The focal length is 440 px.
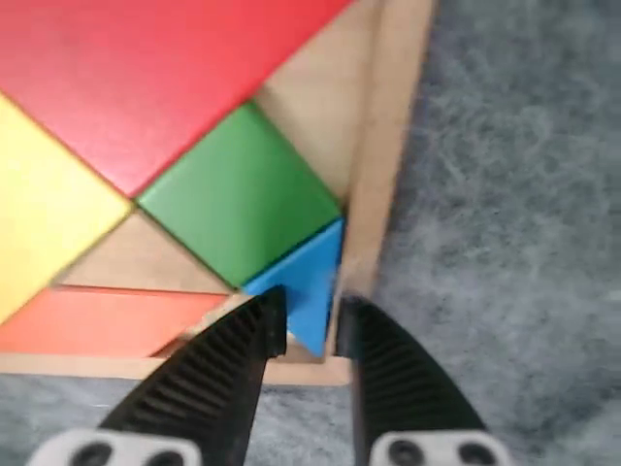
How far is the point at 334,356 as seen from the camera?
140mm

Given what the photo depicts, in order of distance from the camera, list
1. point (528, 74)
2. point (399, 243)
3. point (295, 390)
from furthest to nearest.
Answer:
1. point (295, 390)
2. point (399, 243)
3. point (528, 74)

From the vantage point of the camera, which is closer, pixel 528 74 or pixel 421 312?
pixel 528 74

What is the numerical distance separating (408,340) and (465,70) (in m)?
0.062

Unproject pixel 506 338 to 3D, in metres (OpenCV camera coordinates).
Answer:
(0.060, 0.033, 0.131)

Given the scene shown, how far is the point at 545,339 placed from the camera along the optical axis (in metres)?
0.131

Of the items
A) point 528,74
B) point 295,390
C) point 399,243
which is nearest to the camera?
point 528,74

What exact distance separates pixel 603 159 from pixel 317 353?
93 mm

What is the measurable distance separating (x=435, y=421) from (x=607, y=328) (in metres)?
0.079

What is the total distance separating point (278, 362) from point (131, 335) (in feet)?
0.159

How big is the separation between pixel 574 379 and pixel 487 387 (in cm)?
2.7

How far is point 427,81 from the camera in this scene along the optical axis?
0.308ft

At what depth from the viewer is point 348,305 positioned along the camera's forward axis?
126mm

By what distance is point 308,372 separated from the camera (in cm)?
14.3

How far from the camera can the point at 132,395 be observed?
86 mm

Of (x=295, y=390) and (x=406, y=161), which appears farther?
(x=295, y=390)

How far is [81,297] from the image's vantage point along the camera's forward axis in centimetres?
13.6

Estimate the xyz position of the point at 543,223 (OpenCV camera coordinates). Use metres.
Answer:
(0.059, -0.001, 0.110)

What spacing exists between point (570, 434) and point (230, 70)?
0.164 metres

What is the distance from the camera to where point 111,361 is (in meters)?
0.148

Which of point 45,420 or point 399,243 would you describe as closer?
point 399,243

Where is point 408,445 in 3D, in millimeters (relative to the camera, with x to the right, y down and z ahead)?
(17, 36, 74)

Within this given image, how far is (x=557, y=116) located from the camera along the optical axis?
0.314ft
